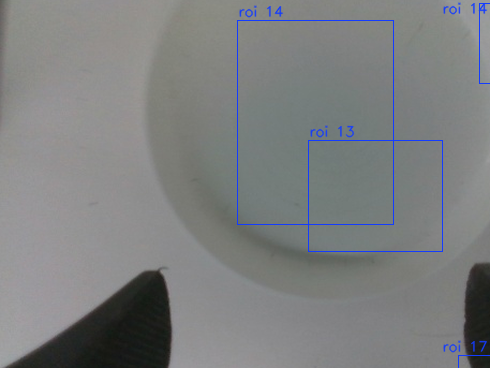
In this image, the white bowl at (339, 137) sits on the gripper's right.
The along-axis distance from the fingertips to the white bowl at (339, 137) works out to 14 cm.
